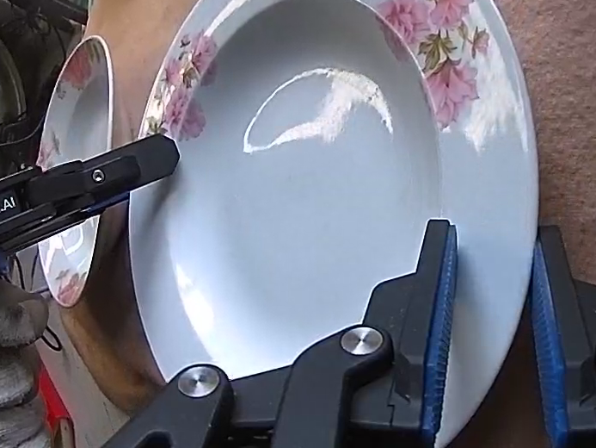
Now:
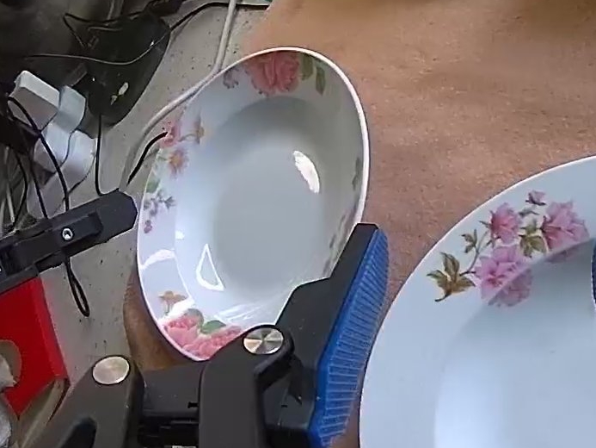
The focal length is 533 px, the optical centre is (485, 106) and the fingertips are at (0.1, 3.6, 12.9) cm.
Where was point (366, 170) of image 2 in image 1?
[114, 99]
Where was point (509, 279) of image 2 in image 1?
[184, 113]
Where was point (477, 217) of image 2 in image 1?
[160, 78]
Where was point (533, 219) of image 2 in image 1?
[186, 57]
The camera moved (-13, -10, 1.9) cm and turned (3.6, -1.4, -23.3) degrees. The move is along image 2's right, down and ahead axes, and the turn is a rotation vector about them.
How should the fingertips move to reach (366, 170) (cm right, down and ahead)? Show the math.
Same point in image 1: (114, 99)
Lens distortion: too large to triangulate
Estimated depth ≈ 22.6 cm
Right of the camera = (x - centre x) · depth / focal length = (366 - 485) · 22.6 / 533 = -5.0 cm
Down from the camera = (y - centre y) · depth / focal length = (170 - 106) · 22.6 / 533 = 2.7 cm
Offset = (right, down, depth) - fingertips = (-5.0, 2.7, 22.6) - (0.1, 3.6, 12.9) = (-5.1, -0.9, 9.7) cm
Would the fingertips close on that exact spot? no
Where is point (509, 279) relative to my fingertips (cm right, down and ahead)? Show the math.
Same point in image 1: (184, 113)
Lens distortion: too large to triangulate
Estimated depth ≈ 19.4 cm
Right of the camera ≈ 0.9 cm
Down from the camera ≈ 6.5 cm
Offset = (right, down, depth) - fingertips = (0.9, 6.5, 19.4) - (0.1, 3.6, 12.9) = (0.8, 2.9, 6.5) cm
Would the fingertips close on that exact spot? no
